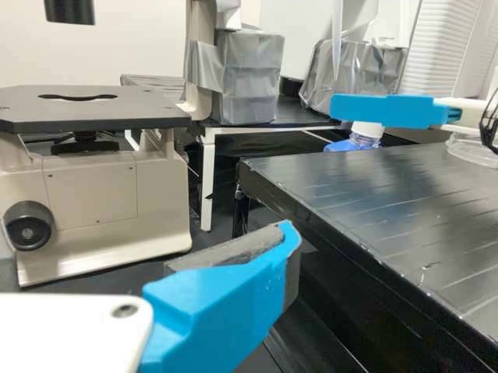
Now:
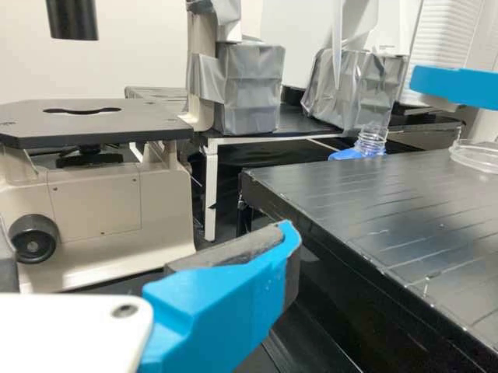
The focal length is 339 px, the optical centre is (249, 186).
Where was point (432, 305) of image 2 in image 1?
[428, 294]
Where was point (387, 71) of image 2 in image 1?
[386, 64]
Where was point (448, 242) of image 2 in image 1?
[444, 233]
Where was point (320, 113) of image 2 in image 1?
[318, 104]
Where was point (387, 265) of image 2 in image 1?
[384, 254]
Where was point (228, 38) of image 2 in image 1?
[227, 25]
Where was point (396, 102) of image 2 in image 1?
[394, 95]
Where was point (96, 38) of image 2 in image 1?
[92, 23]
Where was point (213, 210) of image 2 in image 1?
[209, 201]
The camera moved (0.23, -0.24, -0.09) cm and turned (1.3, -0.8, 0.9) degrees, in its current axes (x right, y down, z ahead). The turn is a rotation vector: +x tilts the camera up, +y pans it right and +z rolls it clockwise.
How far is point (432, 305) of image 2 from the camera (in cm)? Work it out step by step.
Match in image 1: (428, 294)
Lens distortion: small
With the camera's turn undone = (428, 294) rotated by (-1.3, 0.8, -0.9) degrees = (437, 300)
Disparity in x = 437 - 432 = 5 px, too small to triangulate
Depth by eye ≈ 16.1 cm
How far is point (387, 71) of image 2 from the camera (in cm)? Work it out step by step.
Match in image 1: (386, 64)
Lens distortion: small
With the camera's turn undone = (386, 64) rotated by (-1.3, 0.8, -0.9) degrees = (389, 70)
Disparity in x = 389 - 387 = 2 px, too small to triangulate
Depth by eye ≈ 48.3 cm
